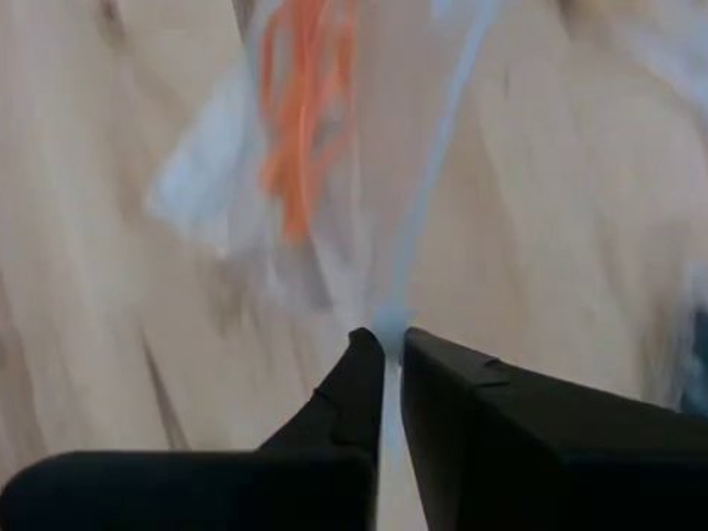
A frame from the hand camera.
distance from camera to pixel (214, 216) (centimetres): 19.5
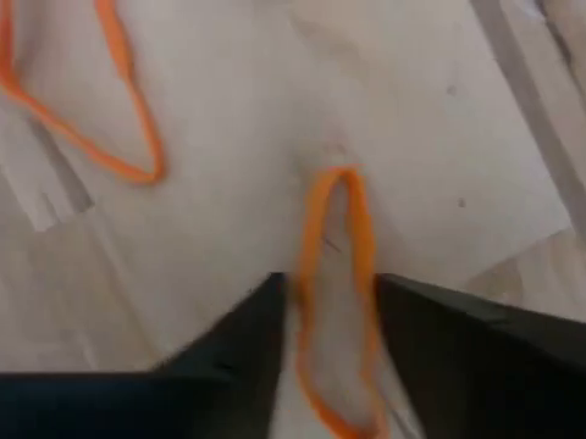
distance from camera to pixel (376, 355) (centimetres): 10.5
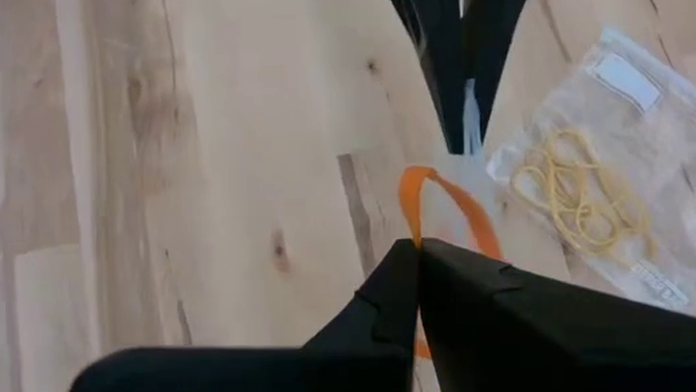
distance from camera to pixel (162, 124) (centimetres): 30.7
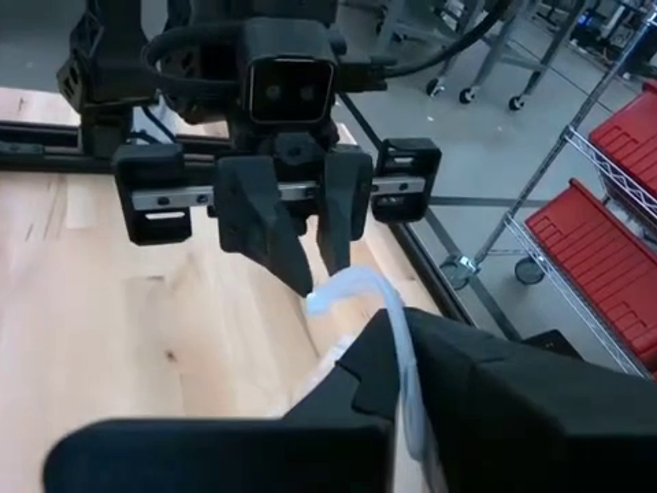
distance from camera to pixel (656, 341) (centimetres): 107.8
